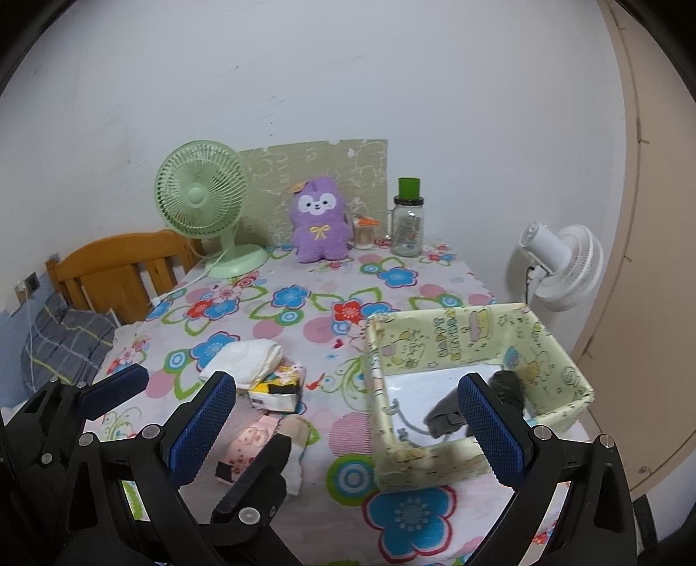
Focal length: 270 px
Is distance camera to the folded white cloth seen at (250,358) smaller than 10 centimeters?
No
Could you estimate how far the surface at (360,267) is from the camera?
About 60.0 centimeters
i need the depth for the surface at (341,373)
About 33.8 centimeters
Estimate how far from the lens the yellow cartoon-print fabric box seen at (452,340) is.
About 28.7 centimeters
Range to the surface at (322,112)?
About 57.2 centimeters
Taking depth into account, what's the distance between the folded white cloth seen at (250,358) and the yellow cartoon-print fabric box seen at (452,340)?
About 23.1 centimeters
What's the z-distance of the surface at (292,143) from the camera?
About 61.4 centimeters
